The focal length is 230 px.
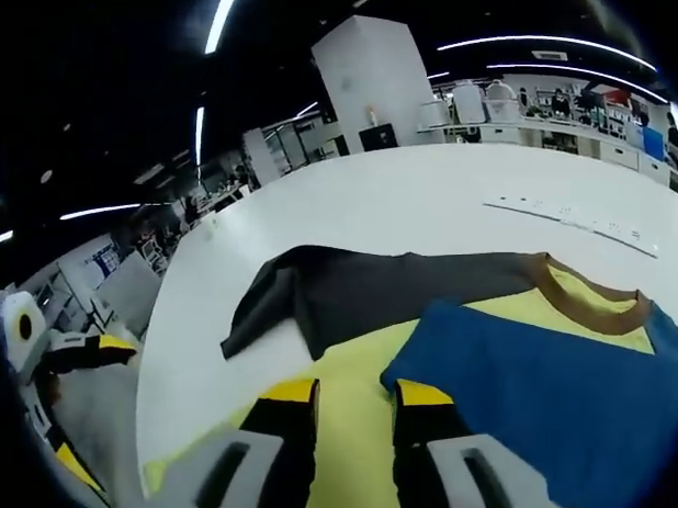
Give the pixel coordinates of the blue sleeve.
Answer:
(558, 397)

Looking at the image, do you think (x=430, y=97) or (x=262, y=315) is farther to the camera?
(x=430, y=97)

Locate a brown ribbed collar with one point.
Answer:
[586,293]

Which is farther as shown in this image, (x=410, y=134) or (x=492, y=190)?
(x=410, y=134)

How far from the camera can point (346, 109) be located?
2676mm

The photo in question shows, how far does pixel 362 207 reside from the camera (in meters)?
0.424

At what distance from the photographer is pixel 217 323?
27.0 centimetres

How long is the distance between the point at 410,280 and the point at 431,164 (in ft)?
1.541

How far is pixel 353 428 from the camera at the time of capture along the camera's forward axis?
0.102m

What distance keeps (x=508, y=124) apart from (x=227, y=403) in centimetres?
235.0

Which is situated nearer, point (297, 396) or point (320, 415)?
point (297, 396)

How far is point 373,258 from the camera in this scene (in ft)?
0.816

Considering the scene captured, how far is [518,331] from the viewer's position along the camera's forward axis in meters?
0.111

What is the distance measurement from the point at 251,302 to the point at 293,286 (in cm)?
5.5

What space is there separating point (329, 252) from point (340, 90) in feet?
10.472

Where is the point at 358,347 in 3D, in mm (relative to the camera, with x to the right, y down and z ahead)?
(13, 65, 152)

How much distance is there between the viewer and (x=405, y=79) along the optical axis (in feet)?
7.204

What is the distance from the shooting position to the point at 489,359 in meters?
0.105

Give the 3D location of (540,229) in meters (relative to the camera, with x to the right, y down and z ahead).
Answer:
(0.235, -0.035, 0.196)
